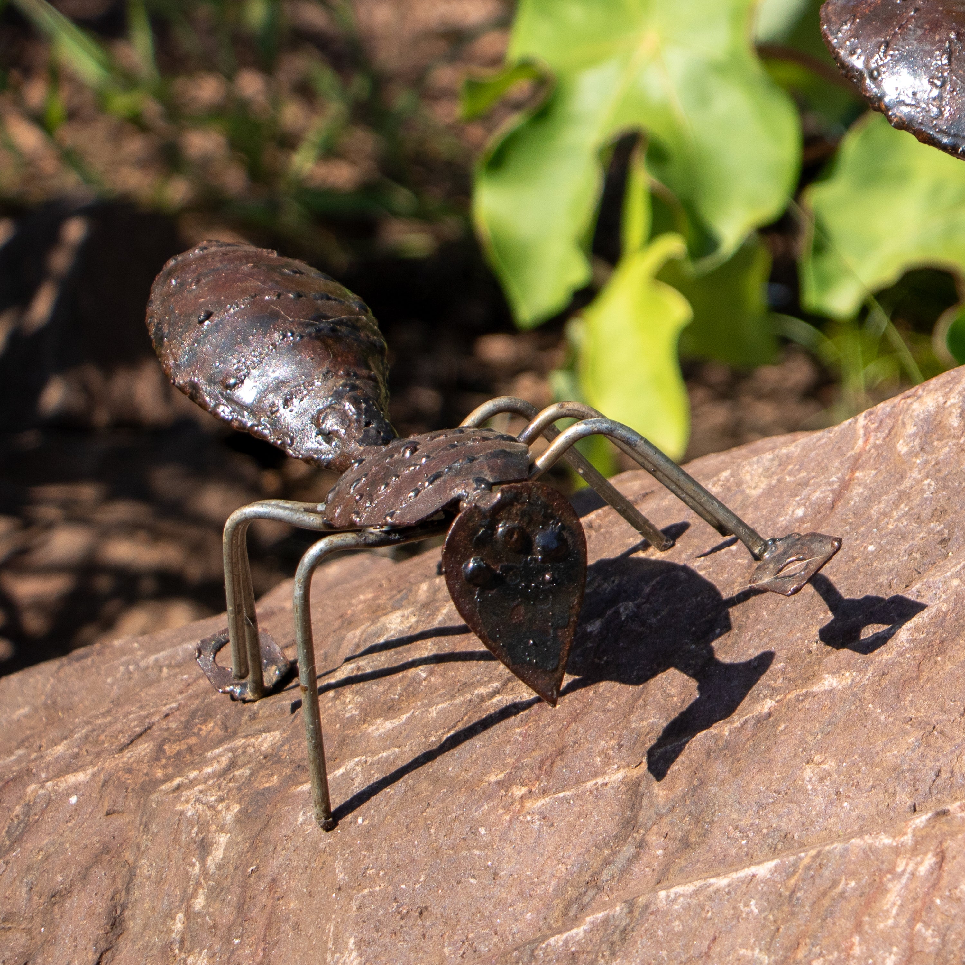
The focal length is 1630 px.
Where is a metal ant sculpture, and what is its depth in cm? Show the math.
Position in the image: (394, 482)
Opposite edges: (148, 323), (789, 593)
Span in pixels = sqrt((789 - 148)**2 + (593 - 323)**2) = 696 px
Actual span ~ 16.4 cm
Depth = focal length * actual span / span in pixels = 1630 * 16.4 / 696 = 38.4 cm
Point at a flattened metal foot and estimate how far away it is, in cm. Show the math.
Position in the image: (228, 680)
Opposite edges: (195, 658), (294, 672)
Span in pixels = sqrt((294 - 195)**2 + (672 - 658)**2) = 100 px
Actual span ~ 2.7 cm
Depth = focal length * actual span / span in pixels = 1630 * 2.7 / 100 = 44.0 cm
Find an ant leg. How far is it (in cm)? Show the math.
Position in the image: (307, 645)
Opposite edges: (318, 824), (356, 532)
Span in pixels = sqrt((356 - 318)**2 + (824 - 532)**2) = 294 px
Actual span ~ 6.8 cm
Depth = focal length * actual span / span in pixels = 1630 * 6.8 / 294 = 37.7 cm
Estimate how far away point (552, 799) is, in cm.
37.4
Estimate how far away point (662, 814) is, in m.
0.36
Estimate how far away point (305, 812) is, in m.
0.39
